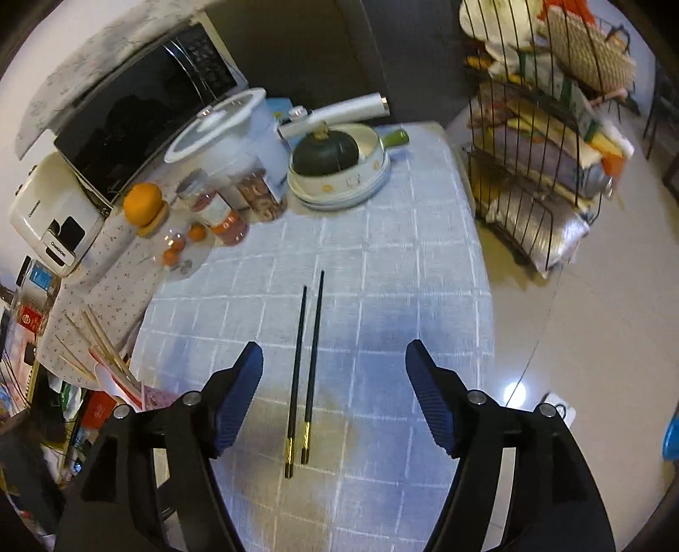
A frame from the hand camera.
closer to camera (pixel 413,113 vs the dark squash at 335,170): the dark squash at 335,170
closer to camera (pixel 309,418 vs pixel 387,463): pixel 387,463
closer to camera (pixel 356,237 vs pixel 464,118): pixel 356,237
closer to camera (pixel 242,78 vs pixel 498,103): pixel 498,103
